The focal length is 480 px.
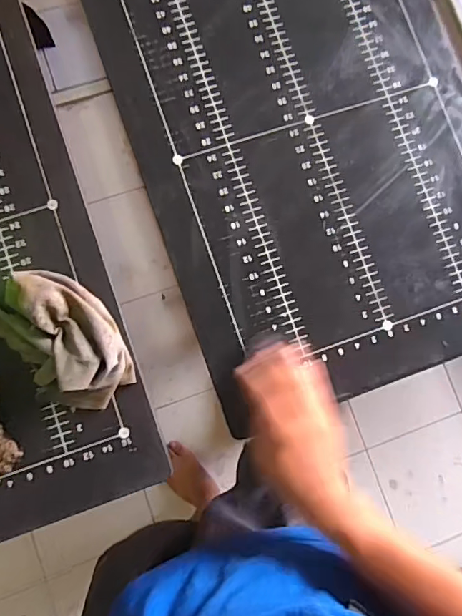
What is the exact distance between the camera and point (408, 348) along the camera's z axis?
0.543 meters

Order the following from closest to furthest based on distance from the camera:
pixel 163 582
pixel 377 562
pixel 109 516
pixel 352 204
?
pixel 377 562 < pixel 163 582 < pixel 352 204 < pixel 109 516

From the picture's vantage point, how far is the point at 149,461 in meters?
0.493

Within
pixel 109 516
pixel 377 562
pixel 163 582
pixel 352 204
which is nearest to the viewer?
pixel 377 562

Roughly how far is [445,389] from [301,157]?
3.822 feet

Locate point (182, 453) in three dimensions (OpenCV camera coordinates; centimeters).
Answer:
(-13.5, 40.0, 135.0)

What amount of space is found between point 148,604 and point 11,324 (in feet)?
0.978

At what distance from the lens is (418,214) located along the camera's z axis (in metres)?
0.559

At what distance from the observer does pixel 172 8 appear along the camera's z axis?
54.7 centimetres

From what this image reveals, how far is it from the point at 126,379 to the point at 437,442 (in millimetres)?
1245

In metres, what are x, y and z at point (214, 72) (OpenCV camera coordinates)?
(-0.019, -0.272, 0.547)

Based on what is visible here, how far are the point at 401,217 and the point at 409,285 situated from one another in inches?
3.10

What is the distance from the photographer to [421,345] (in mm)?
545

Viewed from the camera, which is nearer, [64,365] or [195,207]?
[64,365]

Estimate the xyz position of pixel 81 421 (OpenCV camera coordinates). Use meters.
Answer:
(-0.153, 0.115, 0.491)

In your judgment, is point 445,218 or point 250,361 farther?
point 445,218

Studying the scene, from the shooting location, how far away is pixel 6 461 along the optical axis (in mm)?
473

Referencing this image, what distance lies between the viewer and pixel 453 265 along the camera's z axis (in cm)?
55.6

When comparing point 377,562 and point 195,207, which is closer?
point 377,562

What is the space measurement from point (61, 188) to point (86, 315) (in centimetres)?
15.2

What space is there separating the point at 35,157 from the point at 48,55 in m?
1.139

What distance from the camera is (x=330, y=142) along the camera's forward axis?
55.3 cm

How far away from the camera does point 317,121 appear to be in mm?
554
